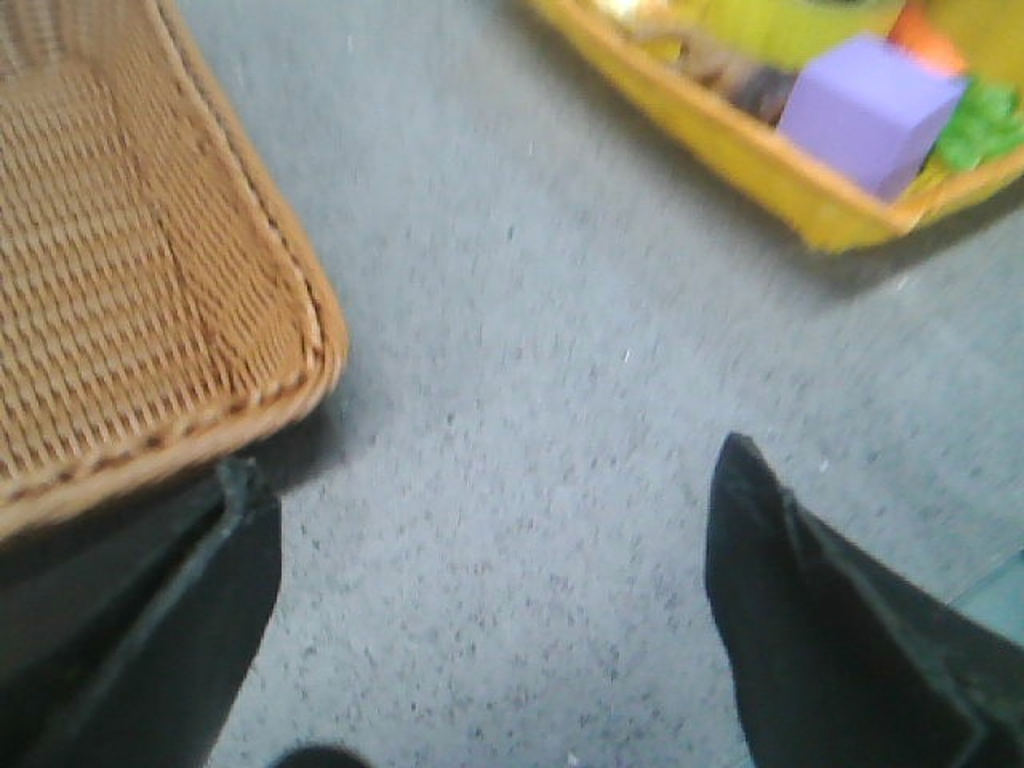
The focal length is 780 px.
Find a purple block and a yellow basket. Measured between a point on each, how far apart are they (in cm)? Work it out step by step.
Purple block: pixel (866, 111), depth ≈ 36.5 cm
Yellow basket: pixel (834, 215), depth ≈ 35.4 cm
Offset across the image ≈ 5.3 cm
Depth offset = 36.5 - 35.4 = 1.1 cm
Distance = √(offset across the image² + depth offset²) = √(5.3² + 1.1²) = 5.4 cm
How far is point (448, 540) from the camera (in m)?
0.290
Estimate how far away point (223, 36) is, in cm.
50.0
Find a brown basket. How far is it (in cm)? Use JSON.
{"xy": [172, 327], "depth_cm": 32.7}
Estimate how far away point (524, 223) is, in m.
0.408
